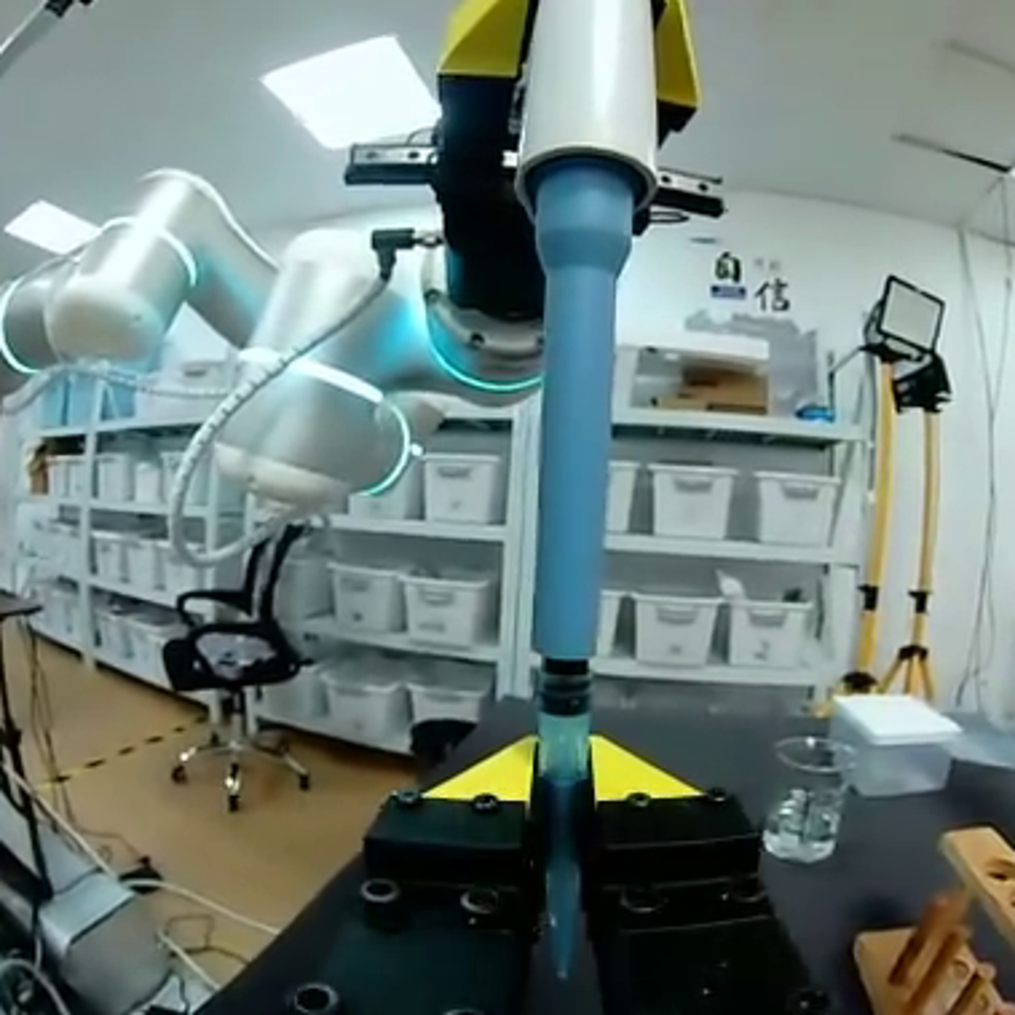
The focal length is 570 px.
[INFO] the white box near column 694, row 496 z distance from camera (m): 1.805
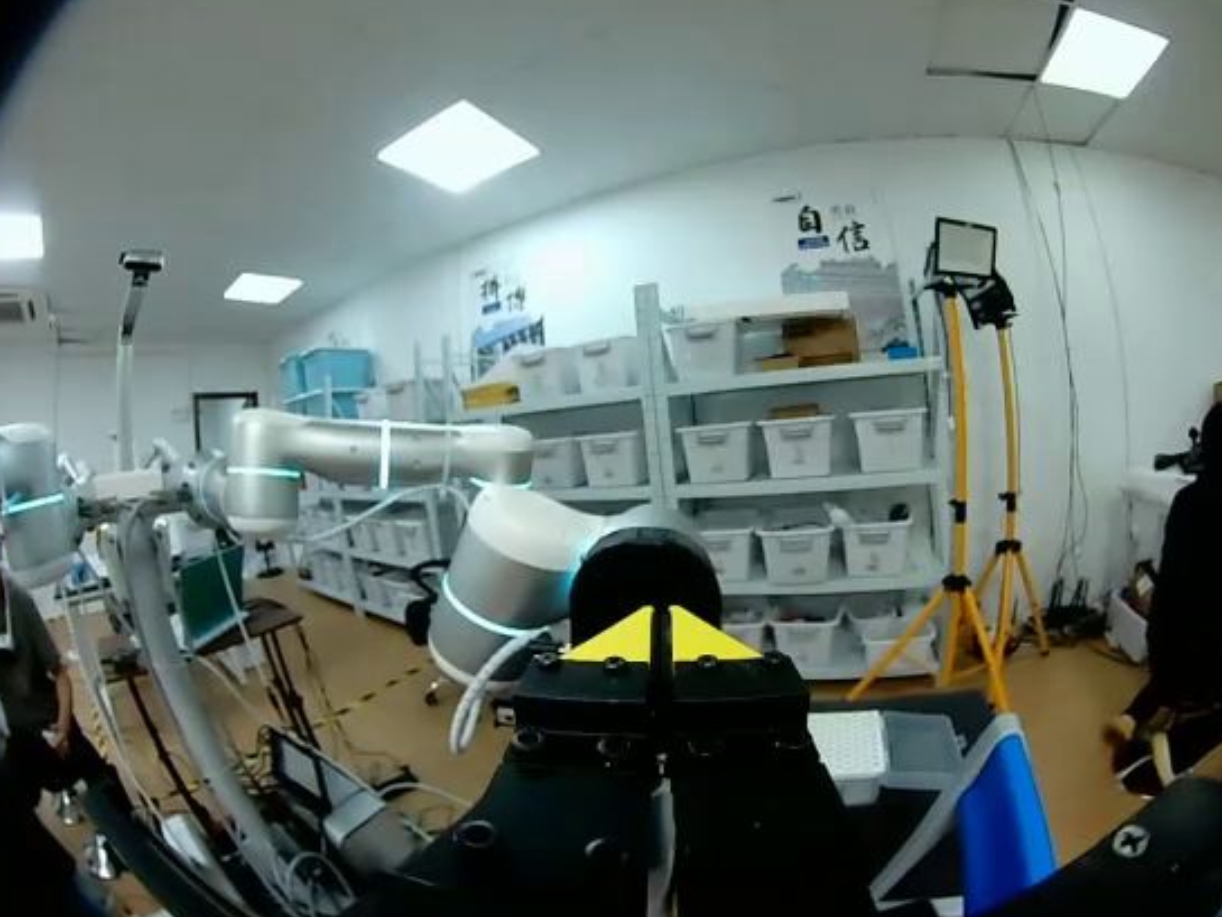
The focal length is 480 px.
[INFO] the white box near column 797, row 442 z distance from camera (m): 1.743
